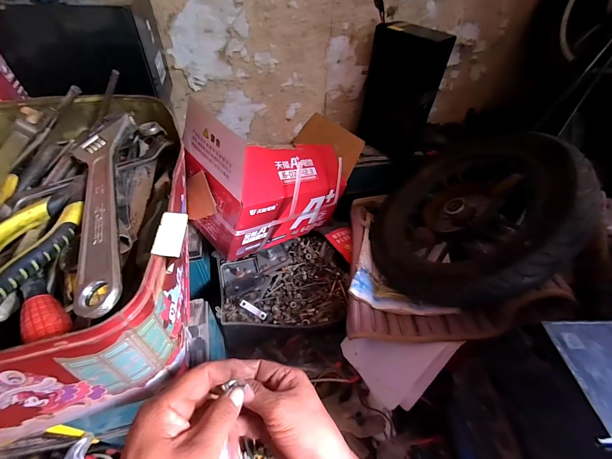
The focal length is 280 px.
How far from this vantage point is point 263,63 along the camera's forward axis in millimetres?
627

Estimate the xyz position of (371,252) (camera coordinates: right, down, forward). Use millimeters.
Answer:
(139, 49, 609)

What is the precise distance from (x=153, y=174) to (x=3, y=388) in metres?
0.262

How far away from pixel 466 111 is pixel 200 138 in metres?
0.774

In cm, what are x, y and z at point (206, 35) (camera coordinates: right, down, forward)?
(-20.0, -39.0, 57.3)

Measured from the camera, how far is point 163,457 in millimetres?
198

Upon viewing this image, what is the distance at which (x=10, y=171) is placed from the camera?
30.0 cm

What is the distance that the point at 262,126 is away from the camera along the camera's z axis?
0.727 meters

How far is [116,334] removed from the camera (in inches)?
7.77

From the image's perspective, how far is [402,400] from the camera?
49.7 centimetres

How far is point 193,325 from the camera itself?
0.437 metres

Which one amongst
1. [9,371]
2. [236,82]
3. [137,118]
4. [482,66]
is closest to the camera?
[9,371]

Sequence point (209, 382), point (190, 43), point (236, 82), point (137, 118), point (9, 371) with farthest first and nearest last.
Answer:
point (236, 82) → point (190, 43) → point (137, 118) → point (209, 382) → point (9, 371)

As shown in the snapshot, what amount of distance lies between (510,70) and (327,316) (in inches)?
30.68

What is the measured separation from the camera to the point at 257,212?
491 millimetres

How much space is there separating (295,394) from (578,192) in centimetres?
45.1

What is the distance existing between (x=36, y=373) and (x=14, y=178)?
0.226 meters

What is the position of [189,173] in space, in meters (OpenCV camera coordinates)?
(-0.219, -0.105, 0.533)

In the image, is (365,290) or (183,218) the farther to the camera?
(365,290)

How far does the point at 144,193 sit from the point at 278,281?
0.350 m

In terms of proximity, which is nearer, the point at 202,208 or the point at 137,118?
the point at 137,118

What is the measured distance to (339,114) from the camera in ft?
2.459

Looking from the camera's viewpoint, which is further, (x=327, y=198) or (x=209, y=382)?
(x=327, y=198)
